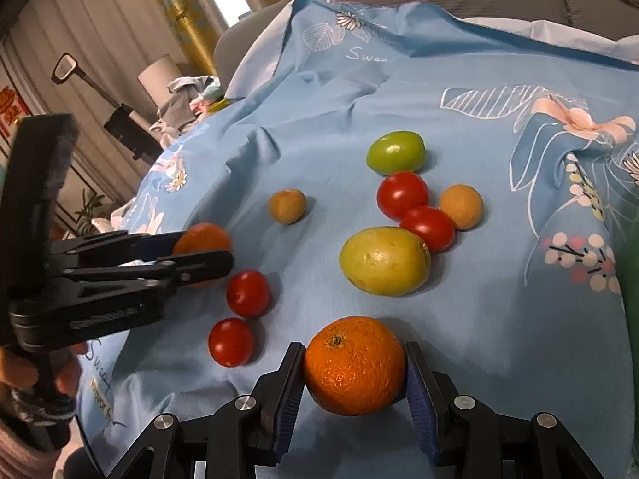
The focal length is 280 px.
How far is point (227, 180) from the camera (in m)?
0.234
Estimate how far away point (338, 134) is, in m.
0.245
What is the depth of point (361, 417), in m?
0.115
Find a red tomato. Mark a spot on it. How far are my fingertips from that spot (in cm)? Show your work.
Where the fingertips would meet: at (356, 354), depth ≈ 12.9 cm
Red tomato: at (426, 229), depth ≈ 14.2 cm
Ahead = object depth - fingertip depth = 14.2 - 12.9 = 1.3 cm
Right of the fingertips ≈ 3.6 cm
Down from the fingertips ≈ -6.1 cm
Distance = √(ahead² + right² + down²) = √(1.3² + 3.6² + (-6.1)²) = 7.2 cm
